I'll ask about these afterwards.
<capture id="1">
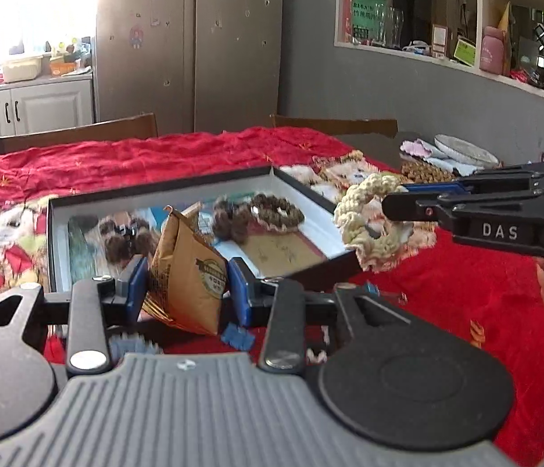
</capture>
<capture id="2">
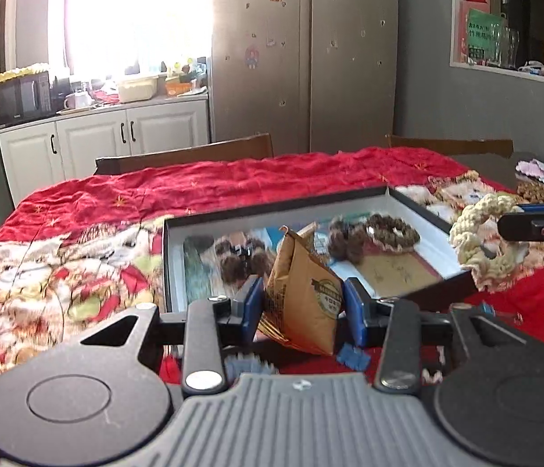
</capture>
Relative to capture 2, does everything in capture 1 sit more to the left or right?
left
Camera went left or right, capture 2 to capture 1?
right
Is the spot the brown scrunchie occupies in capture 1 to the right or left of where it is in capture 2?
left
